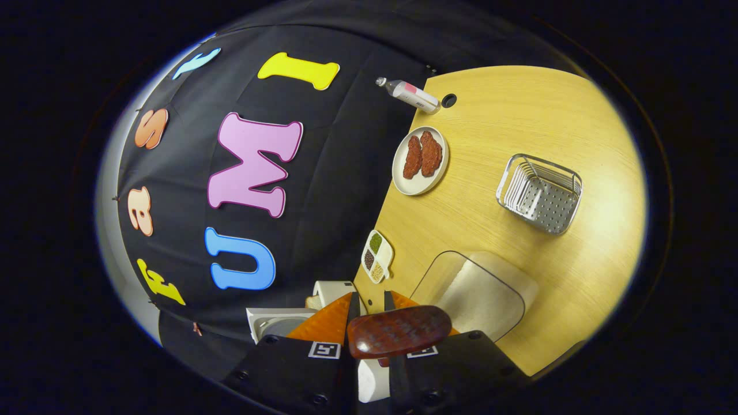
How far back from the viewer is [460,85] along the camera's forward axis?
0.338m

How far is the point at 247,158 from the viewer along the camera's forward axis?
0.503 meters

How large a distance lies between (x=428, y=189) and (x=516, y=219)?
22.9 cm

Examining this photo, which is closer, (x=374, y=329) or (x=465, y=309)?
(x=374, y=329)

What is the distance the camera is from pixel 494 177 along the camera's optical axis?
275 mm

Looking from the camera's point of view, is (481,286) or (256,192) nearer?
(481,286)

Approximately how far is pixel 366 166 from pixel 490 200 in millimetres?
478

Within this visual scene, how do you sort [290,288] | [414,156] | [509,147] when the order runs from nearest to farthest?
[509,147] < [414,156] < [290,288]

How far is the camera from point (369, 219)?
2.438ft

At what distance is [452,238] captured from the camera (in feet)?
1.145

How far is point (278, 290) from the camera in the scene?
68.4cm

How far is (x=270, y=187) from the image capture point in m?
0.567

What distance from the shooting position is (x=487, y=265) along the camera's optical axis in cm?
25.7

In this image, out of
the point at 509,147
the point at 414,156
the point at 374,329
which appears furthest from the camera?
the point at 414,156

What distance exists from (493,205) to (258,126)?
27.73 inches

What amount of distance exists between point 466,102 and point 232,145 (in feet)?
2.361

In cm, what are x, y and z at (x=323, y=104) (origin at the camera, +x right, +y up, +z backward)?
(-16.5, 42.8, -53.1)

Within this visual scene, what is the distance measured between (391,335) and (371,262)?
55.1 cm

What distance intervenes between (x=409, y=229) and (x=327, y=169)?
36.1 centimetres

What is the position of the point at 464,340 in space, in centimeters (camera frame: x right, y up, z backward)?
(4.7, -7.3, -6.2)

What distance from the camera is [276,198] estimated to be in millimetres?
587

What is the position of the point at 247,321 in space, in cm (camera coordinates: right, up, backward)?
(-59.5, -60.2, -58.6)
